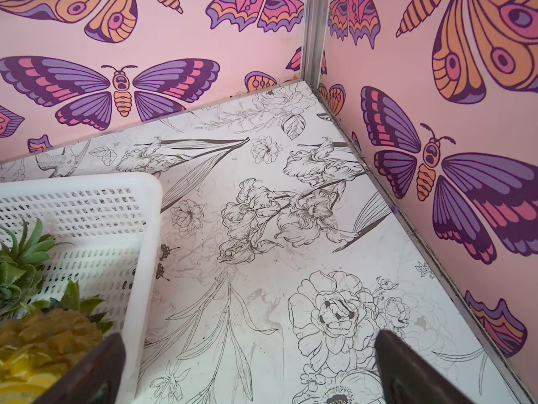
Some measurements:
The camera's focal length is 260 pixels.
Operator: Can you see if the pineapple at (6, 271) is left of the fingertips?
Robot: yes
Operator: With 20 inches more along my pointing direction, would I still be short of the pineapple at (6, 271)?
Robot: no
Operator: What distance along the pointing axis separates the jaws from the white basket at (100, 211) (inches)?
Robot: Depth-wise, along the approach, the white basket lies in front of the fingers by 9.5 inches.
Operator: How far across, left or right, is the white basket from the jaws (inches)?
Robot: The lateral shift required before the jaws line up with the white basket is 8.1 inches left.
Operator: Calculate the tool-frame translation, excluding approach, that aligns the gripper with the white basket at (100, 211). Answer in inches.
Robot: The sideways and vertical offset from the gripper's axis to the white basket at (100, 211) is 8.1 inches left and 3.1 inches down.
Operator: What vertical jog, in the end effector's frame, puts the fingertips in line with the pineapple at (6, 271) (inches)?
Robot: The TCP, moving up or down in the tool frame to center on the pineapple at (6, 271), needs to go 4.6 inches down.
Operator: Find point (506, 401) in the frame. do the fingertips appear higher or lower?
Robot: The fingertips are higher in the frame.
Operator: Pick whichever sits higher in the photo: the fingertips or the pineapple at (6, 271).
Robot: The pineapple at (6, 271) is higher in the photo.
